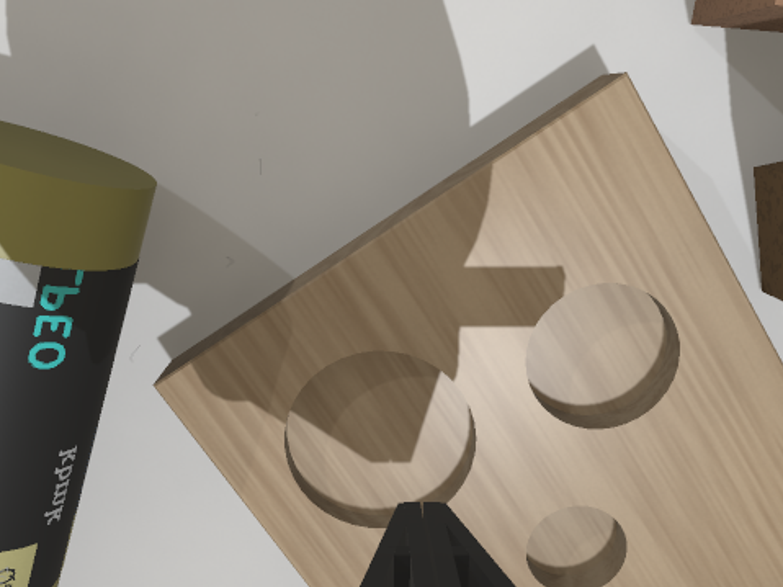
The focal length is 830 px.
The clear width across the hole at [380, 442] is 40 mm.
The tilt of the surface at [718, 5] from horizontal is 90°.
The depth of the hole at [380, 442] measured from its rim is 6 mm.
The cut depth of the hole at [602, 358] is 8 mm.
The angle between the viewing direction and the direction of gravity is 13°.
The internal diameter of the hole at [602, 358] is 31 mm.
